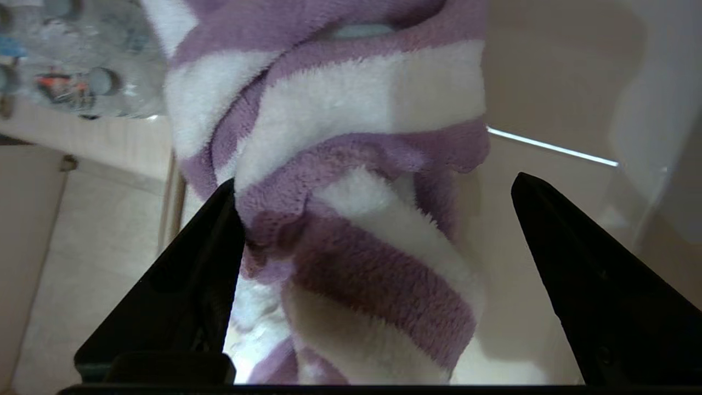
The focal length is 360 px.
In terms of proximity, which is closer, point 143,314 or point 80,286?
point 143,314

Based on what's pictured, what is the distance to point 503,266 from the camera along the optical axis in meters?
0.201

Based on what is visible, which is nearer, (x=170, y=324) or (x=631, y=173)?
(x=170, y=324)

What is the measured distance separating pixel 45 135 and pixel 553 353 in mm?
831

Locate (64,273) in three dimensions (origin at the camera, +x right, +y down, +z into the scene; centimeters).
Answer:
(-87.9, 21.8, 108.5)

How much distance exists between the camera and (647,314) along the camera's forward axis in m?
0.061

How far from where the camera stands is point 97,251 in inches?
41.52

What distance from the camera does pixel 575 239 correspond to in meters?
0.078

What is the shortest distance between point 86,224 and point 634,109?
4.157 feet

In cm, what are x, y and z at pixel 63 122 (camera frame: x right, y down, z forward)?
(-50.9, -14.1, 62.8)

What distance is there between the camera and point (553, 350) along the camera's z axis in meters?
0.204

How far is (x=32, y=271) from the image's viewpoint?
1045mm

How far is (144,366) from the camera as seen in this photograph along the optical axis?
0.053 m

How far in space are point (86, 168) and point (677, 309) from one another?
1.255 m

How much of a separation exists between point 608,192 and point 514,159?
0.052 m

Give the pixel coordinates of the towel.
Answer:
(351, 103)

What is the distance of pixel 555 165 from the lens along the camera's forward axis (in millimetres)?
191

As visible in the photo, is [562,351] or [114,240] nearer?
[562,351]
